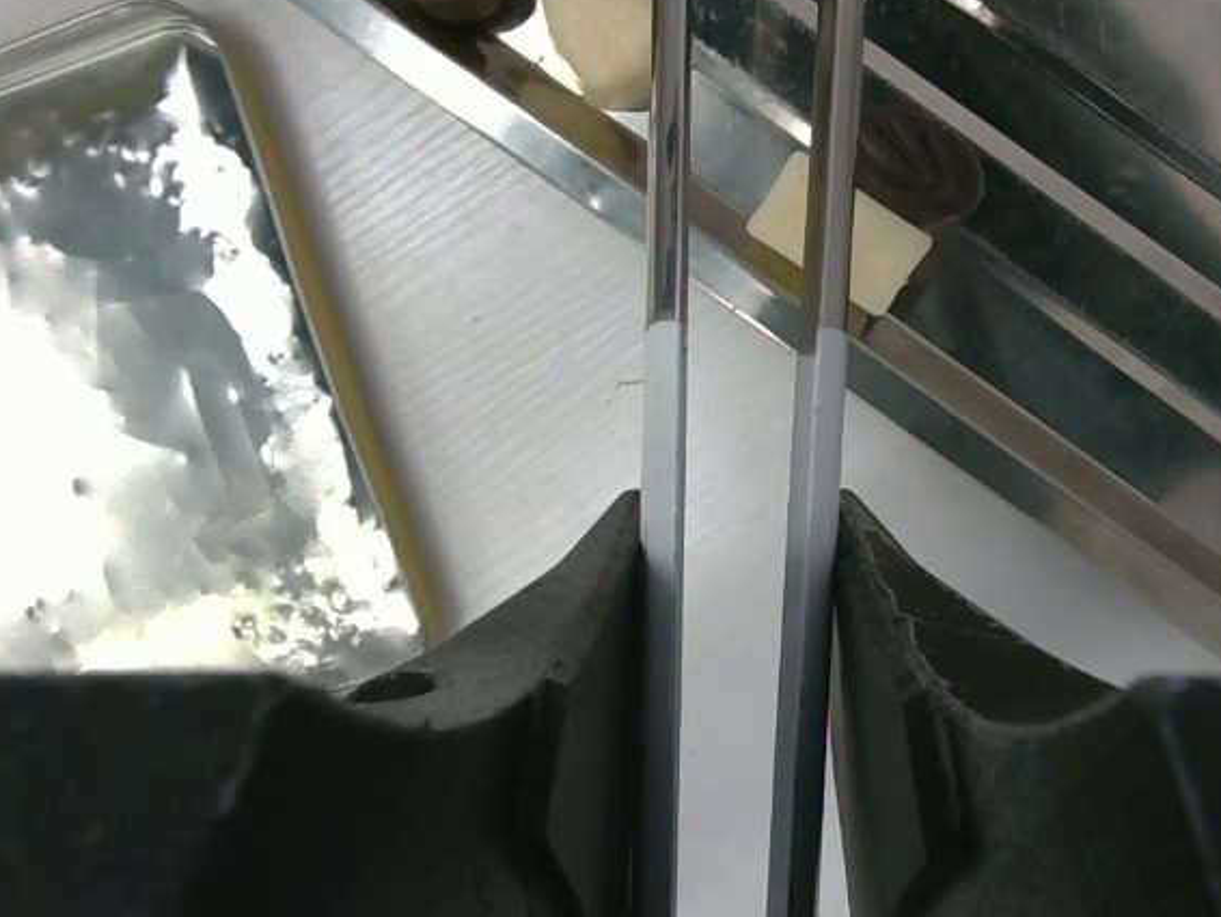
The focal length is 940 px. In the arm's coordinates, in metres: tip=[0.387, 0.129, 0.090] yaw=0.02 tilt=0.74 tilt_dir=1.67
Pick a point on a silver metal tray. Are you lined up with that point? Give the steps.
Silver metal tray: at (108, 508)
Going straight down, the gripper lands at: (766, 422)
Error right in the image ≈ -0.178 m
Error up in the image ≈ -0.026 m
Image right, in the arm's axes = (cos(yaw), sin(yaw)) = (cos(0.02), sin(0.02)) = (1.000, 0.020)
Image up, in the arm's axes = (-sin(yaw), cos(yaw)) = (-0.020, 1.000)
Move = error right × image right + error up × image up = -0.178 × (1.000, 0.020) + (-0.026) × (-0.020, 1.000) = (-0.177, -0.030) m
Target = tip + move = (0.387, 0.129) + (-0.177, -0.030) = (0.210, 0.099) m
Length of the move = √((-0.177)² + (-0.030)²) = 0.180 m
Lined up (within 0.02 m)? 0.180 ≥ 0.02, so no
